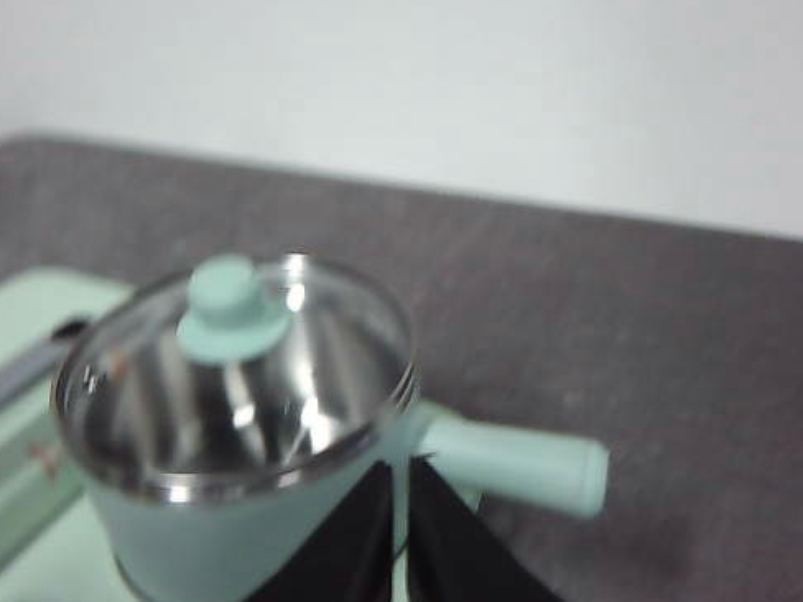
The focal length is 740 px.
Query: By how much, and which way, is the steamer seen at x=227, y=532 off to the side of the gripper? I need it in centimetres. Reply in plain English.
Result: The sideways correction needed to align the end effector with the steamer seen at x=227, y=532 is 6.4 centimetres left.
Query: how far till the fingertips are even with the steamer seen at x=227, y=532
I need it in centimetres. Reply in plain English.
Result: Along where the gripper points, the separation between its tips and the steamer seen at x=227, y=532 is 12.7 centimetres.
